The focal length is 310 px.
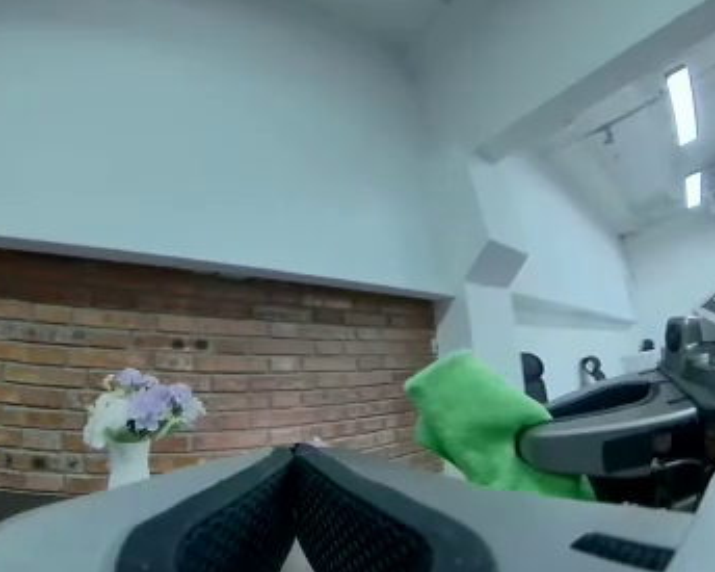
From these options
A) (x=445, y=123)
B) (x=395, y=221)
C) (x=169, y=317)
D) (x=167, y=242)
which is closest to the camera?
(x=167, y=242)

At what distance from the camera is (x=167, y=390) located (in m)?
0.454

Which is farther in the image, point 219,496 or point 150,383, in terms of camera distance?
point 150,383

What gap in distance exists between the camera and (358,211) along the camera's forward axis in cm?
119.1

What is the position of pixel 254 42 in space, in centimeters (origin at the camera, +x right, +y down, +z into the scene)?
(-39.6, -108.4, 113.3)

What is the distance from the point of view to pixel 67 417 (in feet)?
1.824

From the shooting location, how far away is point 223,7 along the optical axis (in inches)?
42.90

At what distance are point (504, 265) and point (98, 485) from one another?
1756 mm

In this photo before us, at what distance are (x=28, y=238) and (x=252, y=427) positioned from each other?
830 mm

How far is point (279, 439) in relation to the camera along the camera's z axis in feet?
2.987

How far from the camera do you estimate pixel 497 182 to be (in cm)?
156.0

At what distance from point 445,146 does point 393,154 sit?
0.315 meters

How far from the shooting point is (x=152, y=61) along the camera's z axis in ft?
2.678

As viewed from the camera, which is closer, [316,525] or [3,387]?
[316,525]

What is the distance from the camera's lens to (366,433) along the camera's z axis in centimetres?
111.7

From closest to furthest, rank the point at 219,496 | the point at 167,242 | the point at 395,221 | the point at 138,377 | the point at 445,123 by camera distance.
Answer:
the point at 219,496 < the point at 138,377 < the point at 167,242 < the point at 395,221 < the point at 445,123

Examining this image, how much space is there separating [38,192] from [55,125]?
234 millimetres

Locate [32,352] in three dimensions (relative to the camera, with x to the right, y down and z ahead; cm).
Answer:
(-83.5, 17.8, 53.4)

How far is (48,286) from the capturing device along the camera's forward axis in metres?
0.598

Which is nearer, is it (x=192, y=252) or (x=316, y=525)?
(x=316, y=525)

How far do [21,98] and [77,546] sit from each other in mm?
1207

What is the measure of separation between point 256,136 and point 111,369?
89.3 centimetres

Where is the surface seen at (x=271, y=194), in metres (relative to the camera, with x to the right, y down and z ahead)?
(-0.272, -0.301, 0.971)
